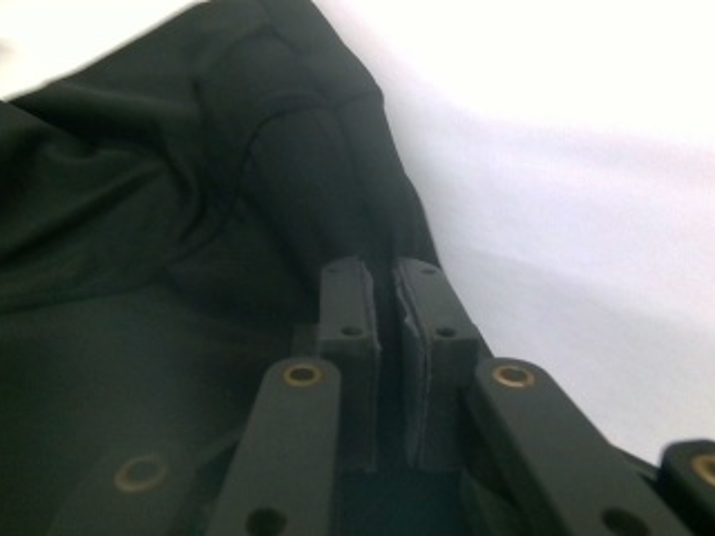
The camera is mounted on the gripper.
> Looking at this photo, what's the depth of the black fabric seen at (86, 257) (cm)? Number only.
16.5
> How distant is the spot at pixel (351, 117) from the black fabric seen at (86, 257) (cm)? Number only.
10.3
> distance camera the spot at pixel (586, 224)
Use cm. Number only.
15.5
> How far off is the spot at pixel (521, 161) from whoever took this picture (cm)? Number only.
17.0
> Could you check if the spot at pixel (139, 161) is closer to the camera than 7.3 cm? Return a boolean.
false
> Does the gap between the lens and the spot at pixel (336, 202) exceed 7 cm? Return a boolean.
true
